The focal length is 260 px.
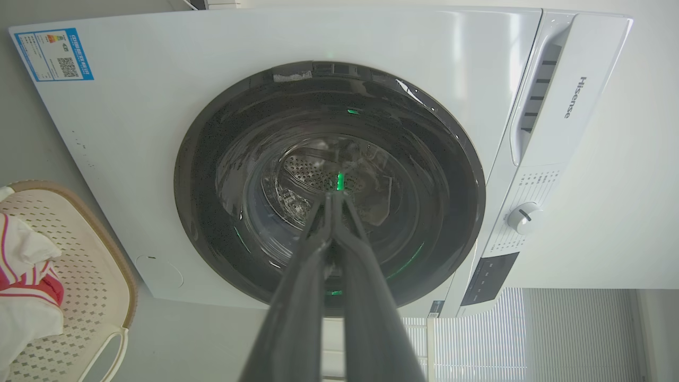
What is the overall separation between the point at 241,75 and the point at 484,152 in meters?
0.36

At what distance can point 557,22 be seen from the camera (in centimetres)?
30.1

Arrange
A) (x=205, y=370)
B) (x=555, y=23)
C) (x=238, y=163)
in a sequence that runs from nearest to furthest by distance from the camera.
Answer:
(x=555, y=23)
(x=238, y=163)
(x=205, y=370)

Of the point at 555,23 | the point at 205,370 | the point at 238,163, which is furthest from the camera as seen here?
the point at 205,370

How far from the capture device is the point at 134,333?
23.15 inches

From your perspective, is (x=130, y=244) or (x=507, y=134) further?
(x=130, y=244)

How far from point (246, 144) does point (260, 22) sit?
0.543 feet

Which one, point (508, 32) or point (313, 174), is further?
point (313, 174)

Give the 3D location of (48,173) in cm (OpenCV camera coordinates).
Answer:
(-50.5, -1.4, 42.8)

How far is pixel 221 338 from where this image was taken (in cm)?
96.2

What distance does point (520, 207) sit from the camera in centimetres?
44.4

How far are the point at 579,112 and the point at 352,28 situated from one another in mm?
338

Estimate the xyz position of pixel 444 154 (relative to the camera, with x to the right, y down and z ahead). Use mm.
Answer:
(147, -39, 363)

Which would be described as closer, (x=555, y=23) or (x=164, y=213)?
(x=555, y=23)

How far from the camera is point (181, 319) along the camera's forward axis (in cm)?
75.5

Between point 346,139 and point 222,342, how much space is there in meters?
0.98

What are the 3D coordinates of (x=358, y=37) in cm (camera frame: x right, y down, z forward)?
(2.4, -17.9, 32.1)

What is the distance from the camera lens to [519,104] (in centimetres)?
35.0

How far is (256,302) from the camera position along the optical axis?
59.3cm

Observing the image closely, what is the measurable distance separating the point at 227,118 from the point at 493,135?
37.4 cm

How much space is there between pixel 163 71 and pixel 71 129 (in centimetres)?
22.7

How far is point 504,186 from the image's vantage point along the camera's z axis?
1.377ft

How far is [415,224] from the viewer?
1.504 ft
